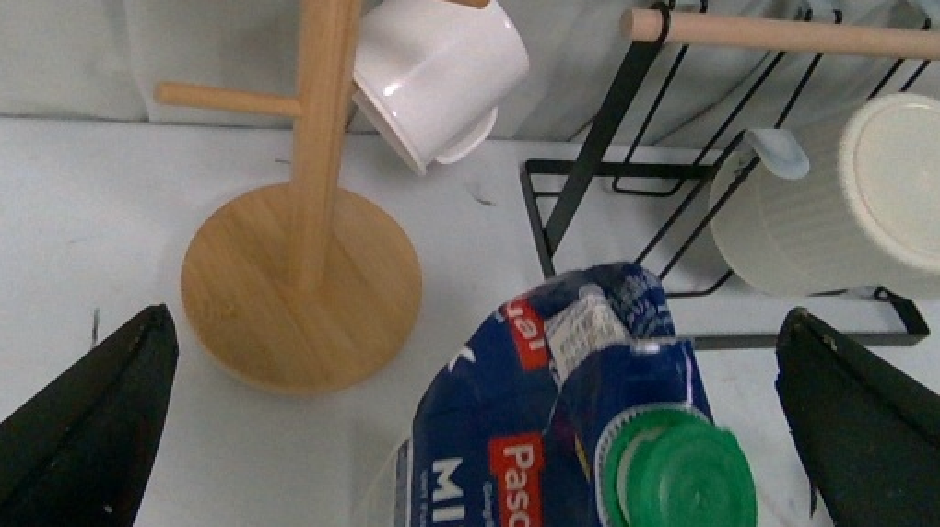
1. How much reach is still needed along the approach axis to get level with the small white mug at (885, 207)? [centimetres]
16.0 cm
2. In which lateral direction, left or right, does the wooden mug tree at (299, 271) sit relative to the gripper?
left
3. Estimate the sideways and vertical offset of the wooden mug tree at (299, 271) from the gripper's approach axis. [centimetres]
left 5.7 cm and down 16.3 cm
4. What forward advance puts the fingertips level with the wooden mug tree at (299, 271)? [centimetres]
21.2 cm
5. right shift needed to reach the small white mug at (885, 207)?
yes
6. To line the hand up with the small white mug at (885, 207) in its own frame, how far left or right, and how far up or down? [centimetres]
right 18.3 cm and down 9.0 cm
